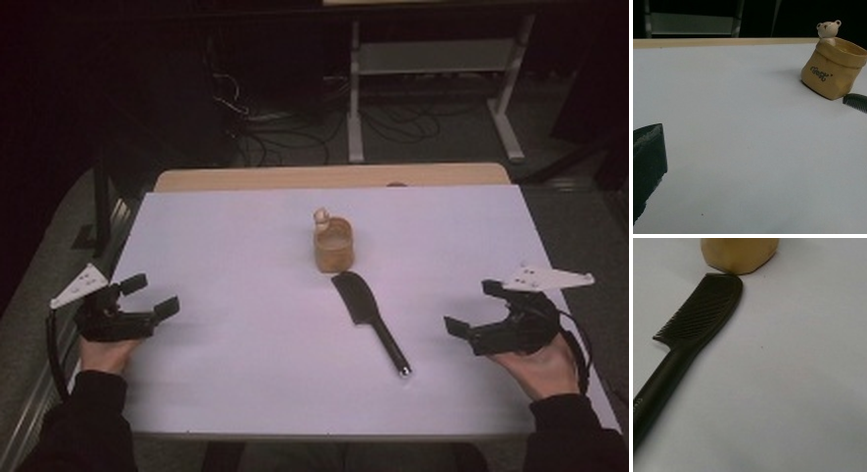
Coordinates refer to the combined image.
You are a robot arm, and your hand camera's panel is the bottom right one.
### For the spot at pixel x=701, y=441 and the comb at x=681, y=343, which is farther from the camera?
The comb at x=681, y=343

### In the actual world, the comb at x=681, y=343 is how far from the spot at pixel x=701, y=441?
3.3 inches

### How far apart, point to point, are the spot at pixel x=689, y=444 and the spot at pixel x=699, y=254?
9.1 inches

### what is distance of the spot at pixel x=640, y=444 to the camera
7.6 inches

### What is the depth value of the spot at pixel x=655, y=317?
10.8 inches

### Can you tell how far the spot at pixel x=689, y=444 is from the camera?
7.5 inches

### What is the depth value of the spot at pixel x=732, y=330?
9.9 inches

### The spot at pixel x=683, y=333 is how far from the spot at pixel x=655, y=317?
1.9 inches

